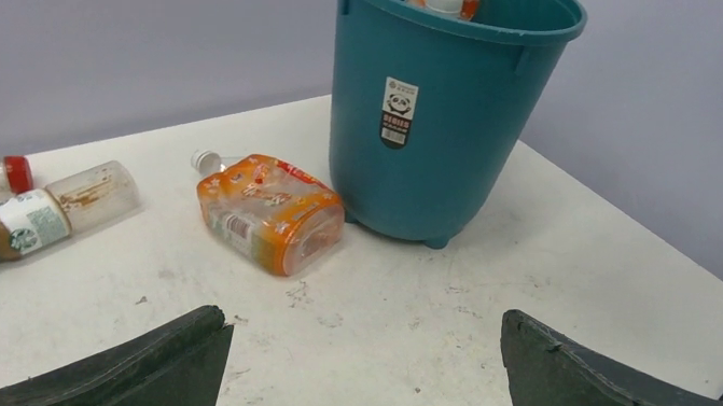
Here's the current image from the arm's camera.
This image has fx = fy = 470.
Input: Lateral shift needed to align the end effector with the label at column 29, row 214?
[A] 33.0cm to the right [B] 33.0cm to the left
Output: [B]
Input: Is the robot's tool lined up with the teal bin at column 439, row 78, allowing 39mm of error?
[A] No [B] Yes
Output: [A]
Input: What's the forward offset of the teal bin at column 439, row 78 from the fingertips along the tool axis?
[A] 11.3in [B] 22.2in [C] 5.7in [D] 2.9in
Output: [A]
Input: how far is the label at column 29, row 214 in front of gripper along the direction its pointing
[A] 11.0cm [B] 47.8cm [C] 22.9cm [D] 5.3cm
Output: [C]
